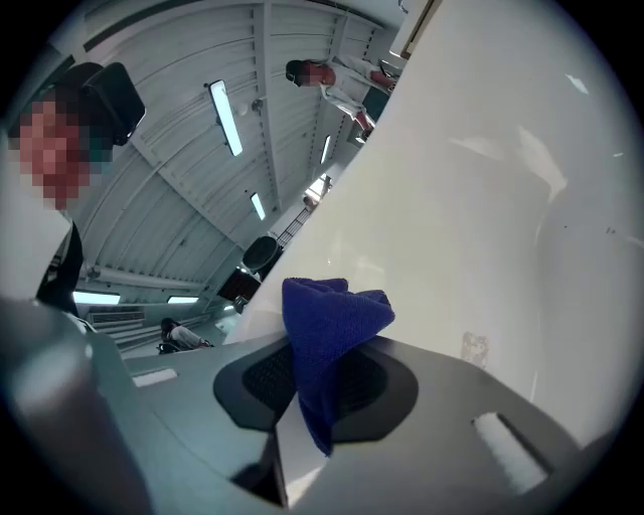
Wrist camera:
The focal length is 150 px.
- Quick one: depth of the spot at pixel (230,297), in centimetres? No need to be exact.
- approximately 470cm
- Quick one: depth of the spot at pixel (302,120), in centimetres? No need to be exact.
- approximately 290cm
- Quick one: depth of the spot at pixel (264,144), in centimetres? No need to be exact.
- approximately 264cm
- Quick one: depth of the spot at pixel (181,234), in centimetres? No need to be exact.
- approximately 226cm
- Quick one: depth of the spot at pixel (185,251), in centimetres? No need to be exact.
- approximately 259cm
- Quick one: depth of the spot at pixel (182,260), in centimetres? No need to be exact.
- approximately 261cm
